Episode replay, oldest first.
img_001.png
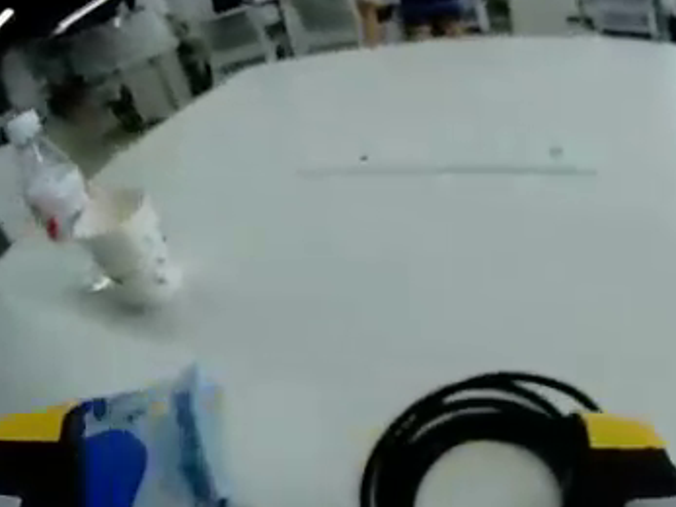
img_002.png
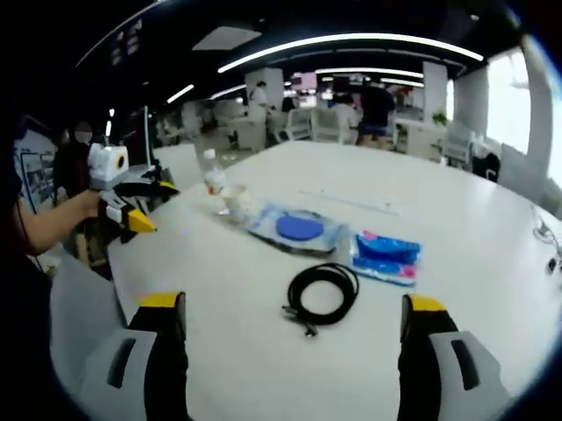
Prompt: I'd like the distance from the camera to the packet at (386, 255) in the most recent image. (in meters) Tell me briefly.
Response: Maybe 0.294m.

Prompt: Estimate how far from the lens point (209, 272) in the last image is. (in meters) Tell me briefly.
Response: About 0.325m.

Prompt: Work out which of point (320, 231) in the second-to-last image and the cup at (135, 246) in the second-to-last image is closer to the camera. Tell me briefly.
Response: Looks like the cup at (135, 246) in the second-to-last image.

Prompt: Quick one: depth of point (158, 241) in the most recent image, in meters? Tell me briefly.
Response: 0.415m, roughly.

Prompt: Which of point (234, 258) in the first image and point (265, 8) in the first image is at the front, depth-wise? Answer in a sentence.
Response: Point (234, 258) in the first image is closer.

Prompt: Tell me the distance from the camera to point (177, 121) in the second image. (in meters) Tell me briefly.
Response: Approximately 4.207m.

